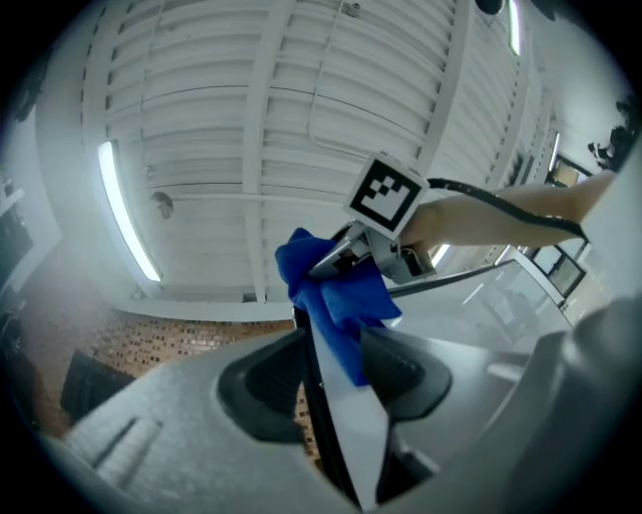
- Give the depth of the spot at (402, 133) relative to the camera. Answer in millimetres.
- Maybe 1015 mm.
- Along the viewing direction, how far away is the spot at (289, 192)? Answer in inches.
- Roughly 45.6 in from the viewpoint.
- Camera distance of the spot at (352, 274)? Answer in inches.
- 8.1 in, roughly.
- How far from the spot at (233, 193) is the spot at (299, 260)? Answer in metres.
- 1.218 m
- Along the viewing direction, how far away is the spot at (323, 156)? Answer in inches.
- I'd estimate 41.0 in.
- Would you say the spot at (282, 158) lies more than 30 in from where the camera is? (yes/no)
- yes
